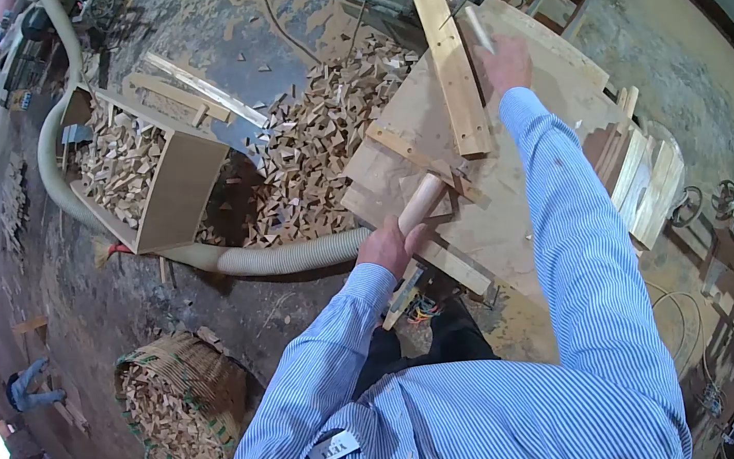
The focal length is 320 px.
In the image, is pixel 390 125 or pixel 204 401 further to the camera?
pixel 204 401

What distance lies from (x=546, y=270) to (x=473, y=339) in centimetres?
51.3

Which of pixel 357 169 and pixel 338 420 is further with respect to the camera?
pixel 357 169

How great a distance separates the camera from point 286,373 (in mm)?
363

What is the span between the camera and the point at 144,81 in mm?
1664

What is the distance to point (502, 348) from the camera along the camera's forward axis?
1398 mm

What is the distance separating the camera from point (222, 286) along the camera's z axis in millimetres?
1561

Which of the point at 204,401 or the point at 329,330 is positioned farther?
the point at 204,401

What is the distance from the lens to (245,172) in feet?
5.033

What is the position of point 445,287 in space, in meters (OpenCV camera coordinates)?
(0.214, 0.156, 0.836)

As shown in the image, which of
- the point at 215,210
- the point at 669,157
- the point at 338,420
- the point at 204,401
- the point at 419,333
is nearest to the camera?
the point at 338,420

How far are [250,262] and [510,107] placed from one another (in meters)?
1.269

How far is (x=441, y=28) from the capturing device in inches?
21.42

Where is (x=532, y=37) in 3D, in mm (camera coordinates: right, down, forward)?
(355, -445, 548)

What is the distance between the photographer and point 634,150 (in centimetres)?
43.2

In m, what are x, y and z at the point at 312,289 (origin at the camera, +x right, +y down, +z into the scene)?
(-0.271, 0.295, 1.546)

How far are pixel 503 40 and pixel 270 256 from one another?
1.269m

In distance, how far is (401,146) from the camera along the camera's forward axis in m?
0.571

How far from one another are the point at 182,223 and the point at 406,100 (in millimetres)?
1174

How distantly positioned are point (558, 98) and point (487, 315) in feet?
3.537

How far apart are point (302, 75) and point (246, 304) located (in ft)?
3.961

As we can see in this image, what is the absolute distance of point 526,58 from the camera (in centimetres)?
43.7

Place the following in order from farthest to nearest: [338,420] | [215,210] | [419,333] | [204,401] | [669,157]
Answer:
[215,210] > [419,333] > [204,401] > [669,157] > [338,420]
